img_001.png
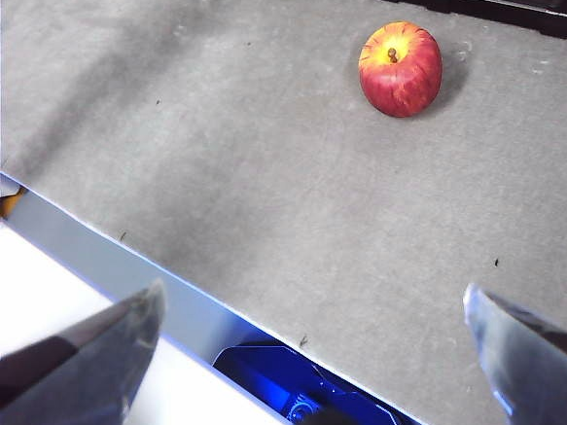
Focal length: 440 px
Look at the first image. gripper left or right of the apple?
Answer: Left.
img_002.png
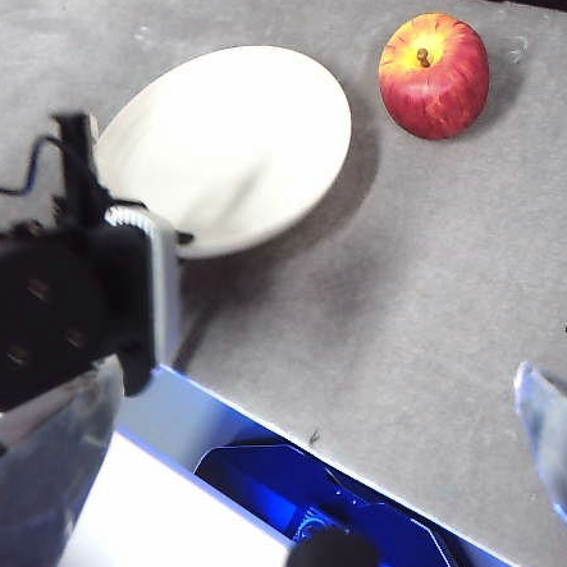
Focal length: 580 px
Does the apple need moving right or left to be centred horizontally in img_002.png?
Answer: Left.
